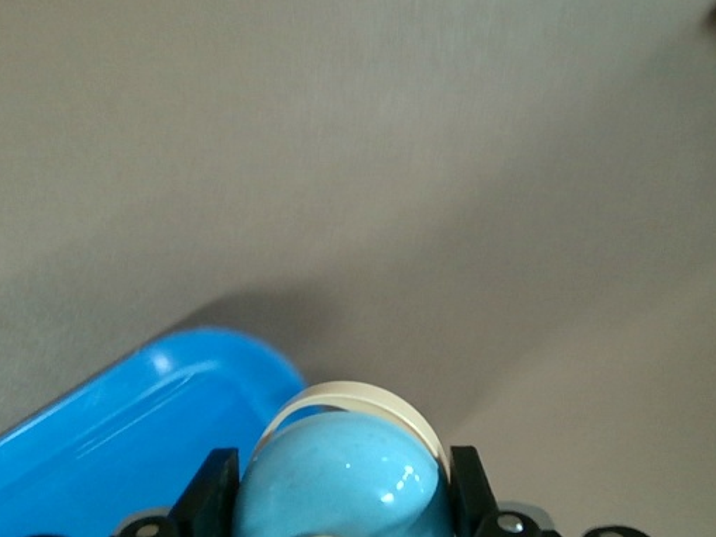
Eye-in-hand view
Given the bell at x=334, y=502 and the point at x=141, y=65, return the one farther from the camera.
the point at x=141, y=65
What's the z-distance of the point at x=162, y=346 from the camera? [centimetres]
around 18.3 centimetres
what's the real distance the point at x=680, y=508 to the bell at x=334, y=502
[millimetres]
around 219 millimetres
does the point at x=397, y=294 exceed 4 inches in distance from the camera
yes
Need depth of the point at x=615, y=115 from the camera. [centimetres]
around 22.5 centimetres
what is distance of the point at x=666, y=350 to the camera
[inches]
around 9.6 inches
